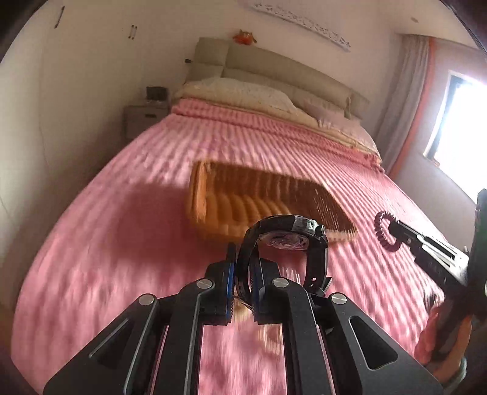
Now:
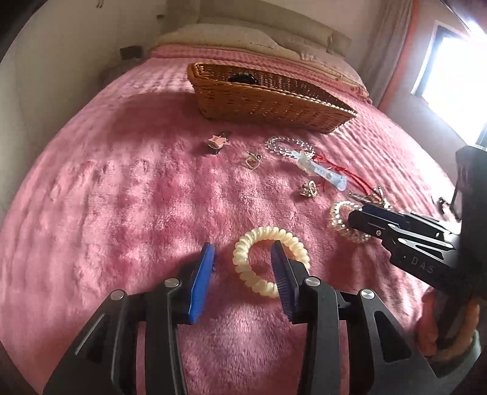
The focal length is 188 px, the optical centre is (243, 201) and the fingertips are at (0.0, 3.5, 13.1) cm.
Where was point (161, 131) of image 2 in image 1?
[159, 255]
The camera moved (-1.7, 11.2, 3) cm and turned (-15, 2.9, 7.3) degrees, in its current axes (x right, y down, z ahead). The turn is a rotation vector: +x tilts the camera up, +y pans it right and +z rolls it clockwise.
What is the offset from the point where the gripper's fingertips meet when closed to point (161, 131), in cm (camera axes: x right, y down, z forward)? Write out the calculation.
In image 1: (159, 255)
Lens distortion: too large to triangulate
Estimated depth ≈ 20.1 cm
Right of the camera ≈ -10.0 cm
Down from the camera ≈ -8.5 cm
Offset = (right, down, depth) − fingertips = (-10.0, -8.5, 20.1) − (0.0, 3.5, 13.1) = (-10.0, -12.0, 7.0) cm
Between the fingers? no
